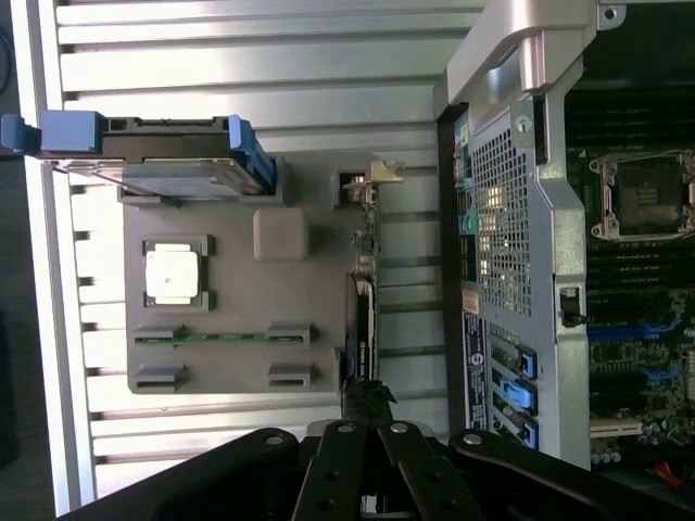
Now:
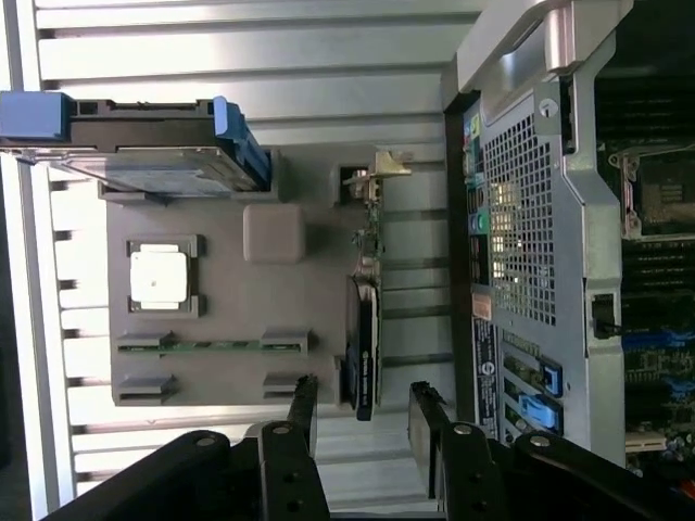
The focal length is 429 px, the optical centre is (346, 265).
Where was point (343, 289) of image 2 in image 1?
[343, 285]
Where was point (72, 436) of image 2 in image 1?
[90, 422]
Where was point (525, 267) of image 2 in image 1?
[506, 265]
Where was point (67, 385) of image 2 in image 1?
[86, 375]
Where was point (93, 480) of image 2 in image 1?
[110, 463]
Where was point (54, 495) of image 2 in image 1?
[75, 476]
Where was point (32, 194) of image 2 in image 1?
[54, 198]
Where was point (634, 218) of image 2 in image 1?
[613, 220]
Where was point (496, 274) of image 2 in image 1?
[483, 271]
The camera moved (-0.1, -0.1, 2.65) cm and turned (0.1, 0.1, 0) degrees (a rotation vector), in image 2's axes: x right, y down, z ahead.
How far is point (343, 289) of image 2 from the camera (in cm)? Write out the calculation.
Same point in image 1: (343, 285)
Lens distortion: small
With the camera's turn undone = (343, 285) rotated by (-0.1, -0.1, 0) degrees = (342, 286)
Disparity in y = 286 - 289 = -3 px, too small to triangulate
Depth ≈ 34.7 cm
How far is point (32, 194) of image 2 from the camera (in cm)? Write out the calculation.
Same point in image 1: (54, 198)
Lens distortion: small
With the camera's turn undone = (54, 198) rotated by (-0.1, -0.1, 0) degrees = (53, 199)
Disparity in x = 53 - 32 = 21 px
Pixels from centre = 53 - 346 = -293 px
Depth = (focal length × move right - pixels from centre × move ahead) / disparity = (429 × (-0.1) - (-293) × 2.65) / 21 = (-42.9 - (-776.45)) / 21 = 733.55 / 21 = 34.9 cm
